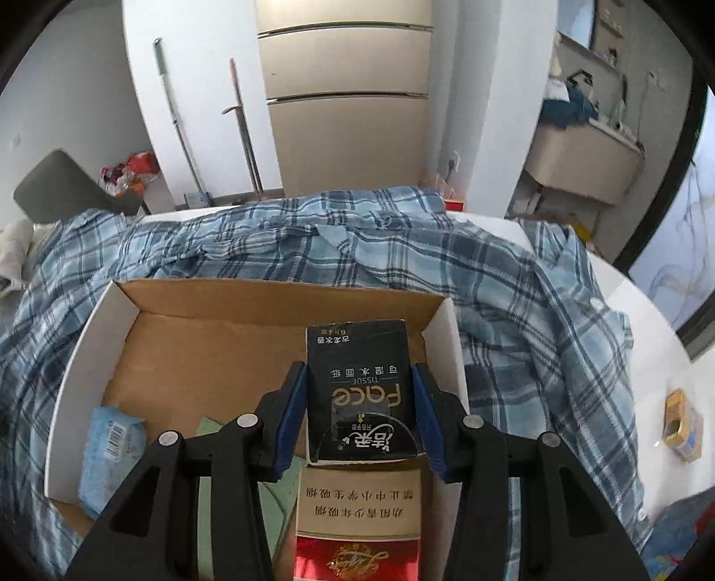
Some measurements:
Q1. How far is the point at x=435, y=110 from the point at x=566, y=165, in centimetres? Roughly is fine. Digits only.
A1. 71

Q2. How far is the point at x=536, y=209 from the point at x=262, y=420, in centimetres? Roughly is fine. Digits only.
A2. 199

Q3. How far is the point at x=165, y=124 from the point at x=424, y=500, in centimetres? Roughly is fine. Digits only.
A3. 180

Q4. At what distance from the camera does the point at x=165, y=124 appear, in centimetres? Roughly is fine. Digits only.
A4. 103

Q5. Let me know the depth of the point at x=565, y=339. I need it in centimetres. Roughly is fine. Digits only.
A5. 13

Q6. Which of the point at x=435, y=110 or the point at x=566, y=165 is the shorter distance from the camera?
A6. point at x=566, y=165

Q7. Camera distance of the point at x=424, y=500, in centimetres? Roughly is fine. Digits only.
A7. 11

